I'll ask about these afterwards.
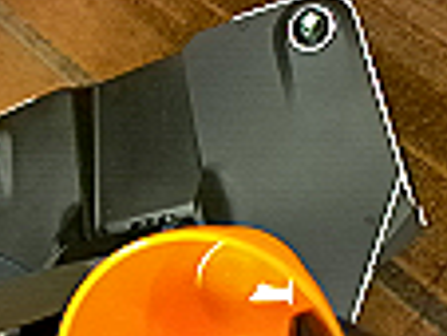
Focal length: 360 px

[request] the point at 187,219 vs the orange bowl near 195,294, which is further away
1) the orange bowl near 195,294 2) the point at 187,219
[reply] 2
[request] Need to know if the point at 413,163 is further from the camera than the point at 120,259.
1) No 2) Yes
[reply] 2
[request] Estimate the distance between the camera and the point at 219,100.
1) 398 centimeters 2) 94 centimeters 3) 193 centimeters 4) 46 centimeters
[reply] 4
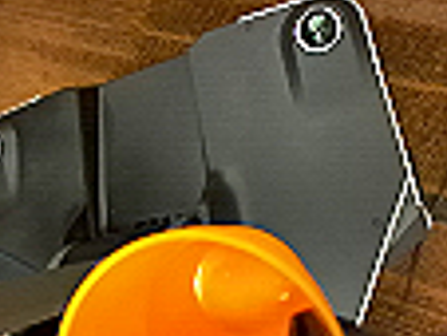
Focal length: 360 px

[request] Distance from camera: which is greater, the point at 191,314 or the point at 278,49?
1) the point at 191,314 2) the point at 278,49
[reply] 2
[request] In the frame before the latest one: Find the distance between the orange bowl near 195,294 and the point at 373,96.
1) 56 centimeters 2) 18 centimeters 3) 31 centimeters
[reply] 3
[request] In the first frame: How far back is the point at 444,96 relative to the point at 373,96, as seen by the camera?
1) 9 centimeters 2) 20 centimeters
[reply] 2
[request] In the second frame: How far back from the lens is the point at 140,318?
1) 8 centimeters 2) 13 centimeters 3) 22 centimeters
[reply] 2
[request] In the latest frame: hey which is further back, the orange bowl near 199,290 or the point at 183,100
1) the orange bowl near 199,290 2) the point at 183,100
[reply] 2
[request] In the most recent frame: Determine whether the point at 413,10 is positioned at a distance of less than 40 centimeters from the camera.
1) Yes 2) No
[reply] 2
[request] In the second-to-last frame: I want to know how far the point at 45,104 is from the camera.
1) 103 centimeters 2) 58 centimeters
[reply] 2
